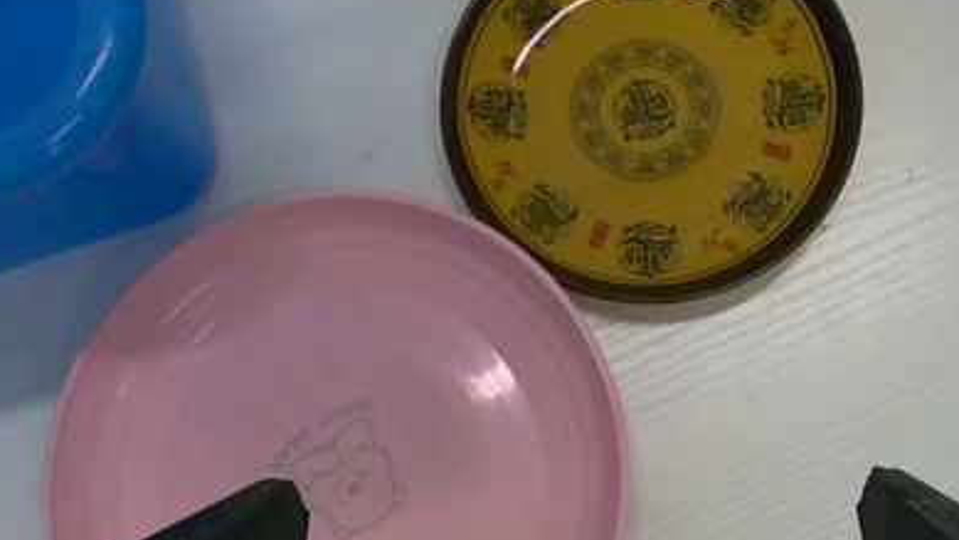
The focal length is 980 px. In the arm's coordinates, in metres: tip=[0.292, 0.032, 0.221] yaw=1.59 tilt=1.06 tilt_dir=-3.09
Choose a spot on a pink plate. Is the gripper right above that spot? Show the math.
Pink plate: pixel (341, 474)
Spot straight below the gripper: (632, 527)
Error right in the image ≈ -0.105 m
Error up in the image ≈ 0.020 m
Image right, in the arm's axes = (cos(yaw), sin(yaw)) = (cos(1.59), sin(1.59)) = (-0.019, 1.000)
Image up, in the arm's axes = (-sin(yaw), cos(yaw)) = (-1.000, -0.019)
Move = error right × image right + error up × image up = -0.105 × (-0.019, 1.000) + 0.020 × (-1.000, -0.019) = (-0.018, -0.105) m
Goal = tip + move = (0.292, 0.032) + (-0.018, -0.105) = (0.274, -0.073) m
Distance to move = √((-0.018)² + (-0.105)²) = 0.107 m
Lined up (within 0.02 m)? 0.107 ≥ 0.02, so no
